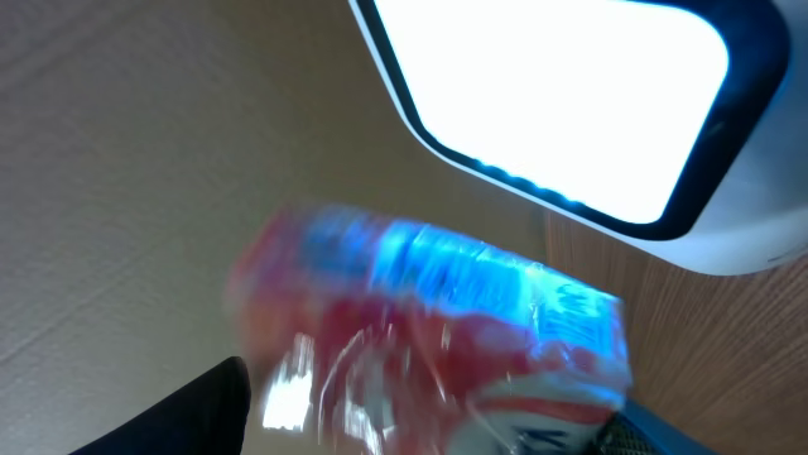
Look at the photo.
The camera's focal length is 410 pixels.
Distance the end effector must still advance to draw even with the white barcode scanner? Approximately 0.4 inches.
With respect to the gripper, is the white barcode scanner located on the left or on the right? Right.
